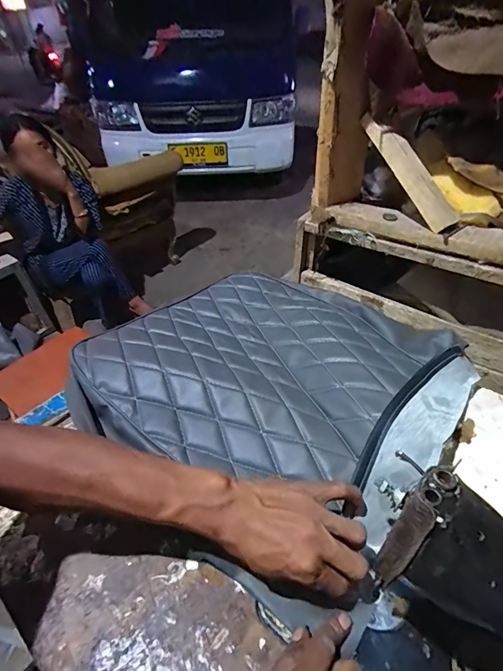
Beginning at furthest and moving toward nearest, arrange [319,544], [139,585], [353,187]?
[353,187], [139,585], [319,544]

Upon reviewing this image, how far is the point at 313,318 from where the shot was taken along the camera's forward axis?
63.4 cm

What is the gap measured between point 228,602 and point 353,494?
160mm

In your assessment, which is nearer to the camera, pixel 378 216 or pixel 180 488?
pixel 180 488

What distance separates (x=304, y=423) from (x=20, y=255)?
1592 mm

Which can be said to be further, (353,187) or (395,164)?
(353,187)

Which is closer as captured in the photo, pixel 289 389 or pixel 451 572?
pixel 451 572

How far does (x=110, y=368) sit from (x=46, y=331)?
133.2 cm

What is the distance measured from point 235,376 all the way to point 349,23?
19.70 inches

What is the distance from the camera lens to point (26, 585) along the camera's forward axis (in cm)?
35.1

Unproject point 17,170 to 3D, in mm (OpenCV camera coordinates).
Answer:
(-807, -566, 1219)

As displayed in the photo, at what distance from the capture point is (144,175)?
1.762 metres

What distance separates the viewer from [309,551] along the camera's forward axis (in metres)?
0.290

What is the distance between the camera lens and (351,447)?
0.450 m

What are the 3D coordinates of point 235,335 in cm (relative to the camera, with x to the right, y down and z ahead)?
(-2.8, 0.0, 62.6)

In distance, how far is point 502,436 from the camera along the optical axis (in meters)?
0.470

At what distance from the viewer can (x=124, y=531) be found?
386 mm

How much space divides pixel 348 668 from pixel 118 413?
13.96 inches

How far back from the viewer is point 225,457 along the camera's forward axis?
44.6cm

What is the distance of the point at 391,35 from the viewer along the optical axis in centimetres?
48.6

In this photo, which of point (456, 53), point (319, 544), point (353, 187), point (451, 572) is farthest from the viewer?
point (353, 187)

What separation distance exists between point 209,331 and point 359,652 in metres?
0.448

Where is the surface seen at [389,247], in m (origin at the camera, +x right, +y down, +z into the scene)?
(0.231, -0.147, 0.602)
